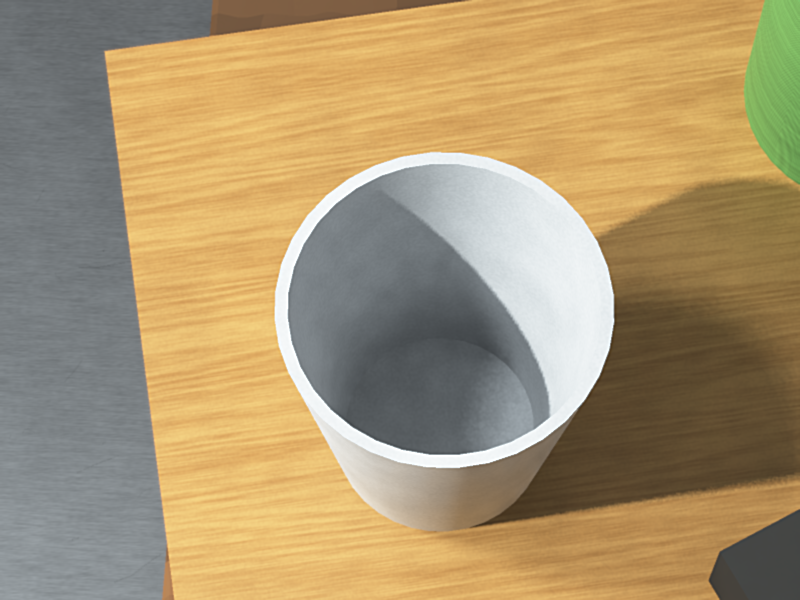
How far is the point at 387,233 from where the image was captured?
0.67 m

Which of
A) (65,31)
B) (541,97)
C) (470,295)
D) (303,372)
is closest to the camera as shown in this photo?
(303,372)

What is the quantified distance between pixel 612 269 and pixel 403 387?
6.8cm

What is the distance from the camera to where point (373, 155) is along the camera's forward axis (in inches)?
29.32

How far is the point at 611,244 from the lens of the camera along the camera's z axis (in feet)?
2.41

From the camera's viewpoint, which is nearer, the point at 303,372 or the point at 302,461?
the point at 303,372

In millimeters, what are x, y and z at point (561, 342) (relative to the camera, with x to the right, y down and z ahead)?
(41, 11, 673)

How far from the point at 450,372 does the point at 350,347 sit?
3.3 cm

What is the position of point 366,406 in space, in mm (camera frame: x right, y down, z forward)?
(-9, 29, 713)

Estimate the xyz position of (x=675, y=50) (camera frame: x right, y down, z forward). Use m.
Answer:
(0.079, -0.071, 0.757)

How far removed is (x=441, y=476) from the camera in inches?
24.65

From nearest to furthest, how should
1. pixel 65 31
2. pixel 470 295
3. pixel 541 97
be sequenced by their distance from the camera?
pixel 470 295 → pixel 541 97 → pixel 65 31

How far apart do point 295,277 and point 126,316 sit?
3.052 feet

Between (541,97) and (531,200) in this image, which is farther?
(541,97)

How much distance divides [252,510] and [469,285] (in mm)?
84

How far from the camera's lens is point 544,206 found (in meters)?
0.64

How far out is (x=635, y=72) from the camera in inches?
29.69

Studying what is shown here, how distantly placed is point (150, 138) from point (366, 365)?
0.308 feet

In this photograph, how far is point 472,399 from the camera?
2.340ft

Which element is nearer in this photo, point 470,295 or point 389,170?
point 389,170

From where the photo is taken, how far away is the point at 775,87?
712 millimetres

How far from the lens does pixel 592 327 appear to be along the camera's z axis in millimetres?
638

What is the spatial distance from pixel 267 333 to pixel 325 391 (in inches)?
2.00
